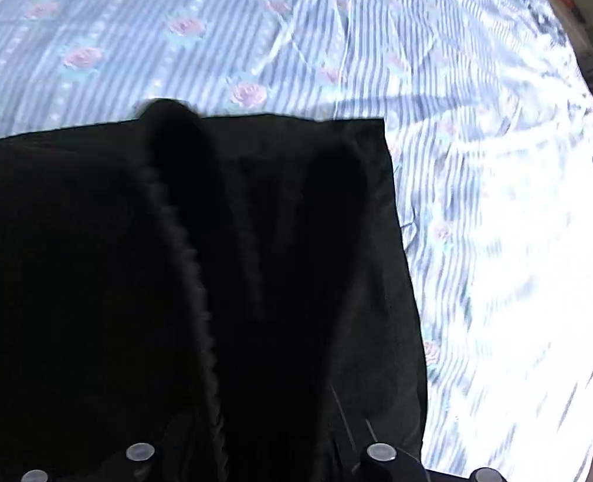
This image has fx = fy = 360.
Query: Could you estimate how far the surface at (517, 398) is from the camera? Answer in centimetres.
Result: 28.9 centimetres
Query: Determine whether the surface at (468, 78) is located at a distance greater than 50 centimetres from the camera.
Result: no
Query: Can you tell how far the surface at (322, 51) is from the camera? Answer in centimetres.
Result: 25.4 centimetres
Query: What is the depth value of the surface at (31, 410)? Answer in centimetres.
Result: 13.2 centimetres
